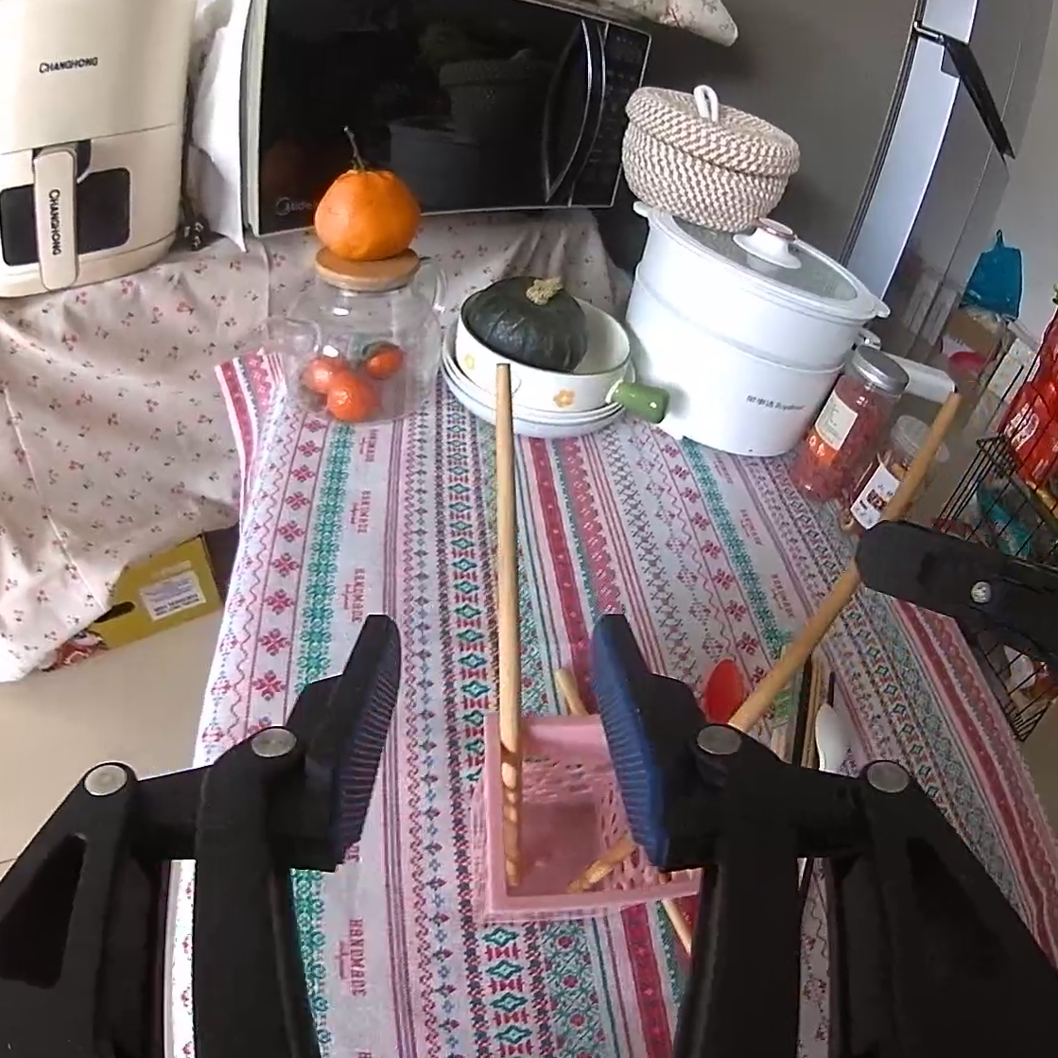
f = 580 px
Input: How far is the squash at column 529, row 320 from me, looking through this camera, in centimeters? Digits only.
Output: 45.3
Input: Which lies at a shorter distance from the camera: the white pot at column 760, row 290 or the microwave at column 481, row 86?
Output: white pot
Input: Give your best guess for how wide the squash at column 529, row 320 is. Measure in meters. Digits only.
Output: 0.107
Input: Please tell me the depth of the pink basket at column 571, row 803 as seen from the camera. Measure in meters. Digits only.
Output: 0.273
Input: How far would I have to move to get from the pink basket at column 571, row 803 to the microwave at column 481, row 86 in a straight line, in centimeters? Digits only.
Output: 61.0
